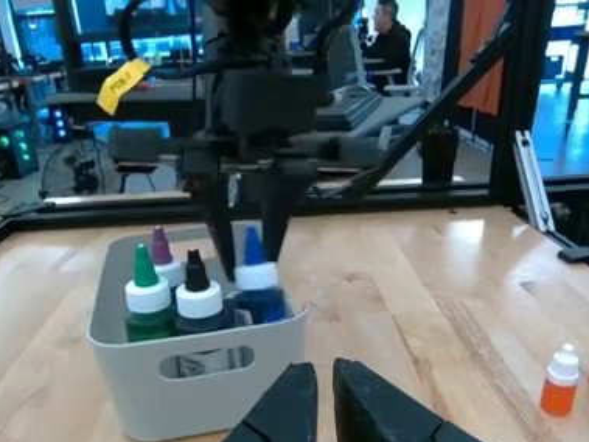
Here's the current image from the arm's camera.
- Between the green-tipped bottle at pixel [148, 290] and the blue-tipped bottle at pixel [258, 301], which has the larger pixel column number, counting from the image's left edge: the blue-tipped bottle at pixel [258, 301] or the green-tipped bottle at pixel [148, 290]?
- The blue-tipped bottle.
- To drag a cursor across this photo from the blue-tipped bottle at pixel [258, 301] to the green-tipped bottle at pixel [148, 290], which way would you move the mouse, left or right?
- Left.
